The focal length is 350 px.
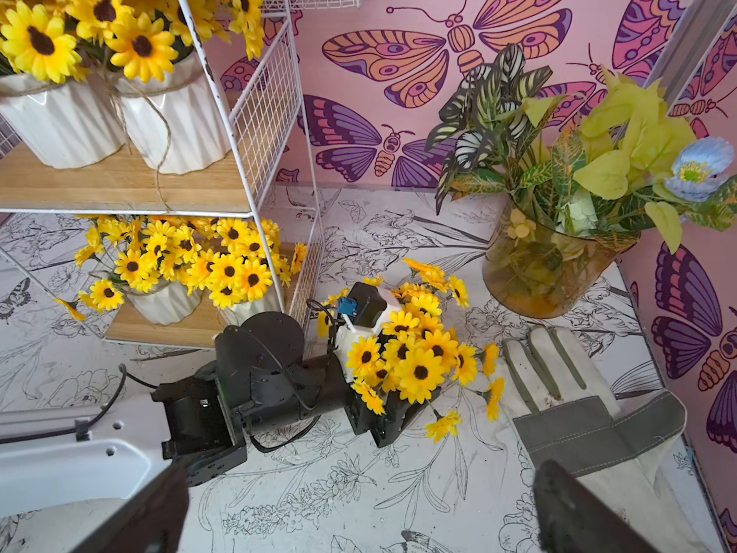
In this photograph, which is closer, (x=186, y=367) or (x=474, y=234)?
(x=186, y=367)

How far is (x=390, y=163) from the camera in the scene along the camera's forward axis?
2.266ft

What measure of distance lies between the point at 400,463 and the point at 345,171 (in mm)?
515

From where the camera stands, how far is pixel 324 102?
622 millimetres

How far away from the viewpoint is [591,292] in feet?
1.769

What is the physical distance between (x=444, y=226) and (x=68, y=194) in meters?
0.517

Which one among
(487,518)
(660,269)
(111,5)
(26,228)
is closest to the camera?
(111,5)

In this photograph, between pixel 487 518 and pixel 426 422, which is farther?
pixel 426 422

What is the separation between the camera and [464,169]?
375 mm

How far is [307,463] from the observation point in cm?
40.8

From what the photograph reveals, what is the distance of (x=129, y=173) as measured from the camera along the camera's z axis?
32.9 centimetres

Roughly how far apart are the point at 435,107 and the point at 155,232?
0.468 metres

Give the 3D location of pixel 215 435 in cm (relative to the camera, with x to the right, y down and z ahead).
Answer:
(-13.4, 12.9, 30.0)

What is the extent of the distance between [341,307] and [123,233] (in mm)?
318

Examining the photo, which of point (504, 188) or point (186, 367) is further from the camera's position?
point (186, 367)

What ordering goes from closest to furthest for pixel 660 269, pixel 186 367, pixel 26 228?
pixel 186 367 < pixel 660 269 < pixel 26 228

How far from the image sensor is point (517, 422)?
425 mm

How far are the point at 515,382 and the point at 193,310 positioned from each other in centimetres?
46.4

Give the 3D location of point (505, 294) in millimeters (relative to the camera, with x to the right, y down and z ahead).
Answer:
(200, 25, 518)

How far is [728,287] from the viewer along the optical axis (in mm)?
419

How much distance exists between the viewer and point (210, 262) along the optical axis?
0.397m

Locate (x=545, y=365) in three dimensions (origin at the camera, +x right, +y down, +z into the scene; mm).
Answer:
(230, 109, 460)

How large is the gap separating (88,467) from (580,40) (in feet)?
2.358
